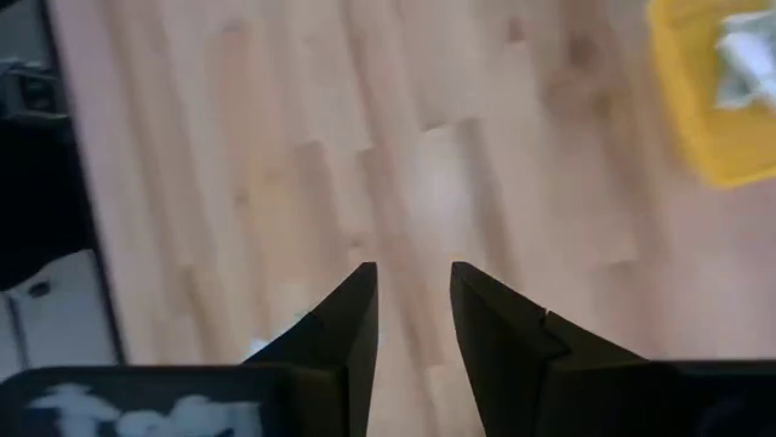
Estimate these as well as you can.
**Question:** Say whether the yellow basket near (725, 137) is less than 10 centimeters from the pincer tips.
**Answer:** no

